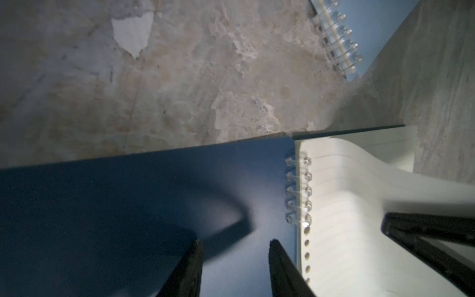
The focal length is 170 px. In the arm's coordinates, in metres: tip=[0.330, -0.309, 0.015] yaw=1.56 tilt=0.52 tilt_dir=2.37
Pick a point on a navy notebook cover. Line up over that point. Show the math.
Navy notebook cover: pixel (103, 222)
Where the gripper would land: (230, 237)
Error right in the picture ≈ -0.062 m
Error up in the picture ≈ 0.021 m
Picture right, in the arm's axes = (cos(yaw), sin(yaw)) = (cos(1.56), sin(1.56)) = (0.011, 1.000)
Picture up, in the arm's axes = (-sin(yaw), cos(yaw)) = (-1.000, 0.011)
Move = error right × picture right + error up × picture up = -0.062 × (0.011, 1.000) + 0.021 × (-1.000, 0.011) = (-0.022, -0.062) m
Target = tip + move = (0.330, -0.309) + (-0.022, -0.062) = (0.308, -0.371) m
Distance to move = √((-0.022)² + (-0.062)²) = 0.066 m
Lined up before moving (within 0.02 m)? 0.066 ≥ 0.02, so no
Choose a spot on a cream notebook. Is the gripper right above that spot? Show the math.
Cream notebook: pixel (362, 253)
Where the gripper would land: (230, 237)
Error right in the picture ≈ 0.114 m
Error up in the picture ≈ -0.035 m
Picture right, in the arm's axes = (cos(yaw), sin(yaw)) = (cos(1.56), sin(1.56)) = (0.011, 1.000)
Picture up, in the arm's axes = (-sin(yaw), cos(yaw)) = (-1.000, 0.011)
Move = error right × picture right + error up × picture up = 0.114 × (0.011, 1.000) + (-0.035) × (-1.000, 0.011) = (0.036, 0.114) m
Target = tip + move = (0.330, -0.309) + (0.036, 0.114) = (0.366, -0.195) m
Distance to move = √(0.036² + 0.114²) = 0.120 m
Lined up (within 0.02 m)? 0.120 ≥ 0.02, so no
